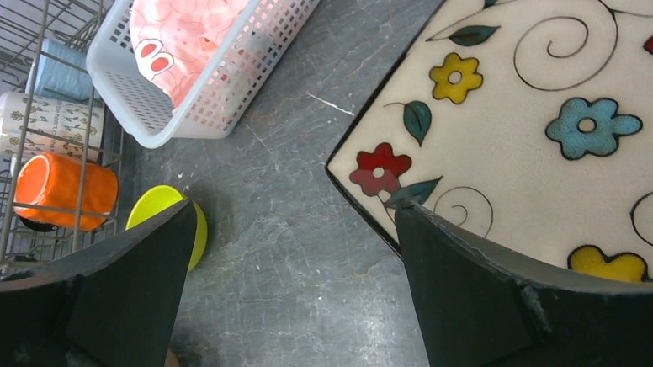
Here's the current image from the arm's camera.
To set a cup at the far right of the pair in the image, next to which object should it go, the thin white scratch located at x=309, y=93 or the orange mug located at x=49, y=178? Return JSON.
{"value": "the thin white scratch"}
Reading the scene left to right like a line of text, which comes first, the thin white scratch located at x=309, y=93 or the orange mug located at x=49, y=178? Return JSON.
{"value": "the orange mug"}
From which side should air be blown at the lime-green bowl located at x=162, y=196 to move it away from the photo's middle, left or right? Return JSON.
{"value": "right"}
If a horizontal line swept up the image from its bottom edge, which would it touch first, the orange mug located at x=49, y=178 or the thin white scratch located at x=309, y=93? Return JSON.
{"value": "the orange mug"}
Which vertical rule-of-thirds line is the lime-green bowl located at x=162, y=196 farther from: right or left? Return JSON.
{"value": "right"}
